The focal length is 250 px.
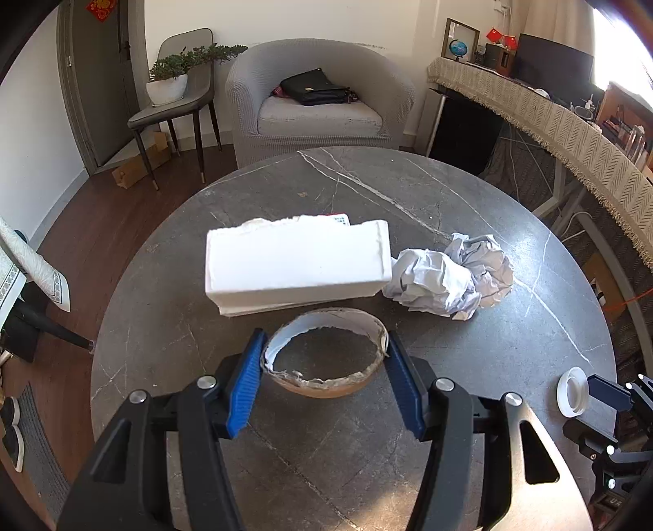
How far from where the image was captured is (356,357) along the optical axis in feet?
0.428

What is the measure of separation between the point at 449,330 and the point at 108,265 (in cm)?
117.7

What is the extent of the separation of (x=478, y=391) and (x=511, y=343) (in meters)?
0.049

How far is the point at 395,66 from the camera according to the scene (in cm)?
76.1

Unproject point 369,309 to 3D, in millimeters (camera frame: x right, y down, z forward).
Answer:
(27, 23, 149)

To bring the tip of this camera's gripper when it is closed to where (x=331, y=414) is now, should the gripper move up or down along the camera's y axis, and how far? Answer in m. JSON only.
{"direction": "down", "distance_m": 0.037}

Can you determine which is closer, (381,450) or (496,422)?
(496,422)

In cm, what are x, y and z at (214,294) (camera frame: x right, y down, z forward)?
(-4.4, 1.0, 9.3)

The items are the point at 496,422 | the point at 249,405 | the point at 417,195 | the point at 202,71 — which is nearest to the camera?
the point at 496,422

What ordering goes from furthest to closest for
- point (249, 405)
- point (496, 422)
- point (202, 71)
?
point (202, 71) → point (249, 405) → point (496, 422)

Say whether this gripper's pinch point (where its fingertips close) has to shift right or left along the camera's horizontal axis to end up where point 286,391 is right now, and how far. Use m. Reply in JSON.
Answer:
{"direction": "left", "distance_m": 0.019}

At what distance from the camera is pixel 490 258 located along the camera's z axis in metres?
0.121

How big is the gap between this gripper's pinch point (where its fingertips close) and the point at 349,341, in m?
0.016

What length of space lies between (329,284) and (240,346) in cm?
7.1

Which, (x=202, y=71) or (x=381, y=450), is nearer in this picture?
(x=381, y=450)

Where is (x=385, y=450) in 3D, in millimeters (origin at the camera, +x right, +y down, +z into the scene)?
(31, 89, 99)

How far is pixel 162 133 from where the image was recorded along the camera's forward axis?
1171 mm

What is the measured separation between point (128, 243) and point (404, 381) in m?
1.187

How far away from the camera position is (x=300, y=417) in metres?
0.108

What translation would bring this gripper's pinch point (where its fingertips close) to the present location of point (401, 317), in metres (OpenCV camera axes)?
(0.047, -0.006, 0.016)

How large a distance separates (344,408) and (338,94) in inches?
44.67

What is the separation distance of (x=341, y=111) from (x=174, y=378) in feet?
3.309

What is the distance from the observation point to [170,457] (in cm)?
8.4

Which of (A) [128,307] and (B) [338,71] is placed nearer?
(A) [128,307]

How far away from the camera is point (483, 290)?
12.1 centimetres

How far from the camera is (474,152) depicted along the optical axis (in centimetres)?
122.0

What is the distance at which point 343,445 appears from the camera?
0.100 meters
